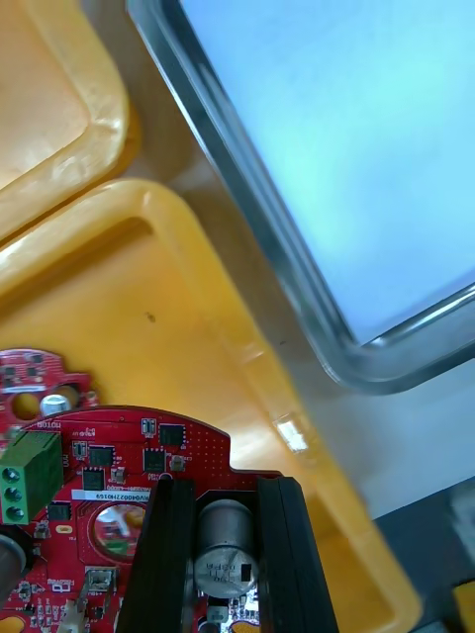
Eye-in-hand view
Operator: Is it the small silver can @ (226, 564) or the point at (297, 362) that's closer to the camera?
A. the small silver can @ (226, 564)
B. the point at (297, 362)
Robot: A
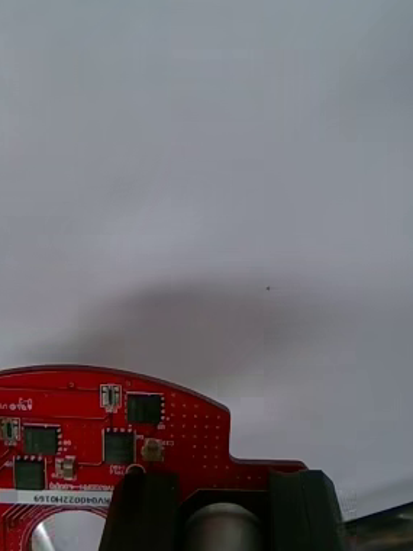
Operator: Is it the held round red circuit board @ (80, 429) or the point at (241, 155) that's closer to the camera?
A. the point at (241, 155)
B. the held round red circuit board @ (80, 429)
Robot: B
